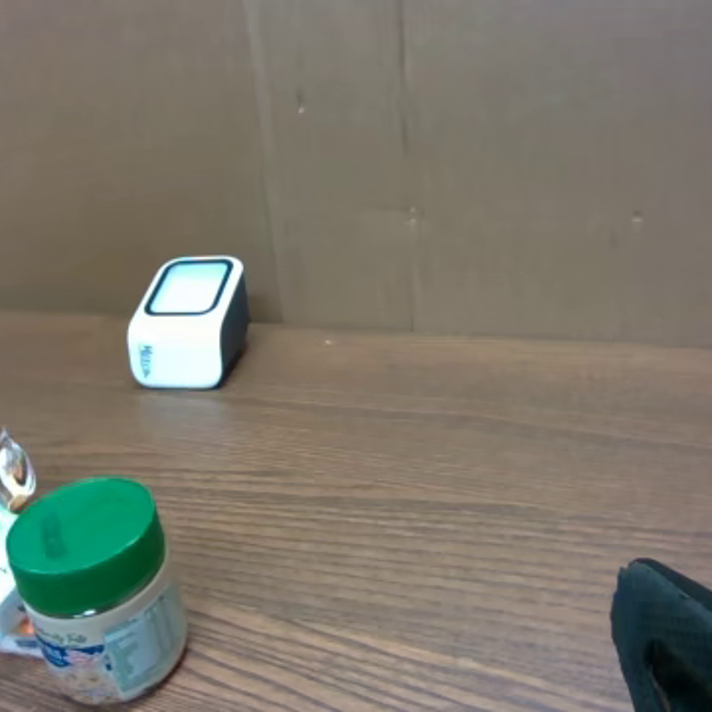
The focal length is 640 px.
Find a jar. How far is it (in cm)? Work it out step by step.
Location: (88, 552)
Endpoints: (28, 613), (168, 571)
Span in pixels = sqrt((168 - 28)**2 + (613 - 571)**2) = 146 px
True span ~ 5.9 cm
Depth = focal length * true span / span in pixels = 640 * 5.9 / 146 = 25.9 cm
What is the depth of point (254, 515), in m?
0.409
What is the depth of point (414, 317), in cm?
64.9
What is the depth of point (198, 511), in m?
0.419
